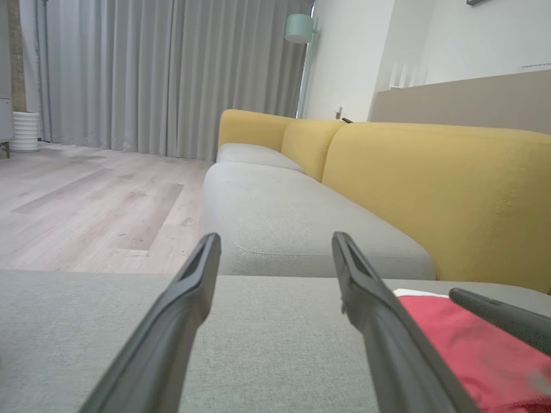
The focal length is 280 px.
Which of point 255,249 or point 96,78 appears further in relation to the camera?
point 96,78

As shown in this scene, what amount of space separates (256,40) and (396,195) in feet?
10.232

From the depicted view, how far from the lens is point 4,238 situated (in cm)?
108.0

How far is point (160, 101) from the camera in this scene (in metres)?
3.337

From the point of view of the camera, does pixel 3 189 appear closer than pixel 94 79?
Yes

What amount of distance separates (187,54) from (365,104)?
234.1 cm

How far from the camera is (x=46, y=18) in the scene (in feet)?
9.483

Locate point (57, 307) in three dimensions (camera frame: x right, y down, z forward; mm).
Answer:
(-227, 105, 279)

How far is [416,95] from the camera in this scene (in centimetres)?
144.9

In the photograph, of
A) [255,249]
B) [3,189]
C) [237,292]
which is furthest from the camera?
[3,189]

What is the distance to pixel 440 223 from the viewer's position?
0.777 m

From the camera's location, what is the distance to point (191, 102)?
11.184 feet

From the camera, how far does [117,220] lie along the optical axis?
143.5 cm

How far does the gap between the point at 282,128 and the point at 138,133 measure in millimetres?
1815

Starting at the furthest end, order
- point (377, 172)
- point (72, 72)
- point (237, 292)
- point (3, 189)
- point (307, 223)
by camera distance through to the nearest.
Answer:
1. point (72, 72)
2. point (3, 189)
3. point (377, 172)
4. point (307, 223)
5. point (237, 292)

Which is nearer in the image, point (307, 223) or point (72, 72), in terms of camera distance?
point (307, 223)

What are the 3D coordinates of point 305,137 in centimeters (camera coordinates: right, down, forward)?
(21.9, -50.7, 210.3)

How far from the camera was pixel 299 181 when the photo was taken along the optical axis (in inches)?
48.96

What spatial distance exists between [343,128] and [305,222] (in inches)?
40.50

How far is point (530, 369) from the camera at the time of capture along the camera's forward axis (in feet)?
0.709

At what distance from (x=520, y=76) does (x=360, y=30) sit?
1.488 m

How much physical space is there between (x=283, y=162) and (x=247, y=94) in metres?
1.875

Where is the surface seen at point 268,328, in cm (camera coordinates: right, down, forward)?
(-0.8, 13.2, 29.6)
